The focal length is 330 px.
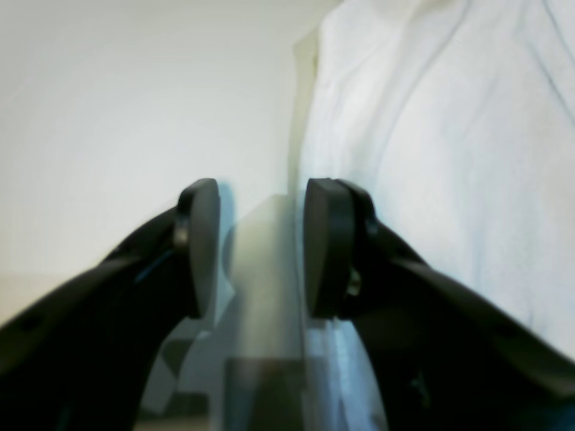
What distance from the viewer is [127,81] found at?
14.5 centimetres

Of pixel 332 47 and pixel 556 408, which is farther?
pixel 332 47

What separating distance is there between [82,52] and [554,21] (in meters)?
0.222

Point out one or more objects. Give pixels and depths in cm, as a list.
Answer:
- t-shirt (453,149): 14.2 cm

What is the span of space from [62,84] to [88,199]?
0.055 meters

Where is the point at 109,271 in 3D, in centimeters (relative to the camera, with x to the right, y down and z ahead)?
(-4.1, 1.3, 7.4)

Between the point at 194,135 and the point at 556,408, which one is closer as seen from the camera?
the point at 556,408

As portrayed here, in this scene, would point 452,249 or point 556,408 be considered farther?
point 452,249

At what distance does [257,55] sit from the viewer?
15.5 centimetres

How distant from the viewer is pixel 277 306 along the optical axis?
0.454 ft

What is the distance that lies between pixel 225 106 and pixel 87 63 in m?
0.066

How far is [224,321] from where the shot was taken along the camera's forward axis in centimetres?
13.5

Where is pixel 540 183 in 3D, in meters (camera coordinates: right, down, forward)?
(0.109, -0.014, 0.145)

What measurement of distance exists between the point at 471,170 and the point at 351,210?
0.276 feet

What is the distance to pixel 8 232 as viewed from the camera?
0.128 meters

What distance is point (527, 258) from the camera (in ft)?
0.452

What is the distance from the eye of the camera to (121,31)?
14.8 cm

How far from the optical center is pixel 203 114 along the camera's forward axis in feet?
0.482
